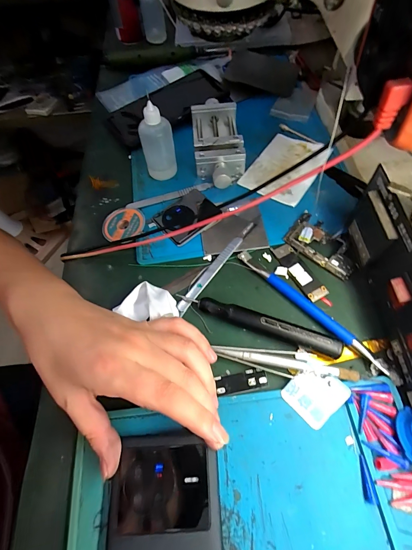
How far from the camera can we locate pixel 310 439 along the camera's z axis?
8.70 inches

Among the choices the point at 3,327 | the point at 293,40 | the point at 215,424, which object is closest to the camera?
the point at 215,424

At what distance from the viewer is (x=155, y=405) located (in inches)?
7.37

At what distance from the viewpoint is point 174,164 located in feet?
1.16

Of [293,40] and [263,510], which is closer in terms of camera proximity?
[263,510]

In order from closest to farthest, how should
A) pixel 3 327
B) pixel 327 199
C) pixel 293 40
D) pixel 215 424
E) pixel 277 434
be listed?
1. pixel 215 424
2. pixel 277 434
3. pixel 327 199
4. pixel 293 40
5. pixel 3 327

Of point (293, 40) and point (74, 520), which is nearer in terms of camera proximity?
point (74, 520)

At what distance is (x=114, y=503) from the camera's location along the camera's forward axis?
0.20 metres

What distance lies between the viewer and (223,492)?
0.682 ft

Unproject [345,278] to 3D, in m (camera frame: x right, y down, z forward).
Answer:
(0.132, 0.003, 0.284)

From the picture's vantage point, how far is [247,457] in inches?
8.58

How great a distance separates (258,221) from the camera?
31.5cm

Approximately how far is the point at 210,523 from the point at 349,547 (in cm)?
9.0

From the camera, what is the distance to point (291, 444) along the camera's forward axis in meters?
0.22

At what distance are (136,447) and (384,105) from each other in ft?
0.86

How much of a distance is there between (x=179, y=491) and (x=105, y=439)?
0.06 m

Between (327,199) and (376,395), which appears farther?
(327,199)

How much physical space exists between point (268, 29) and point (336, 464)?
57.0 centimetres

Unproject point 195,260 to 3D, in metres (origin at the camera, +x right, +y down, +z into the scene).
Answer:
(-0.011, -0.014, 0.303)

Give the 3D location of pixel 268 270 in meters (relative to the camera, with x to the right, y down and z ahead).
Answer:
(0.062, -0.005, 0.295)

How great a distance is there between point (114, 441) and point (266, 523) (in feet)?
0.38

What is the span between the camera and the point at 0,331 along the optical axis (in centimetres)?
103.7

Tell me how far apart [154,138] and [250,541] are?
34.9cm
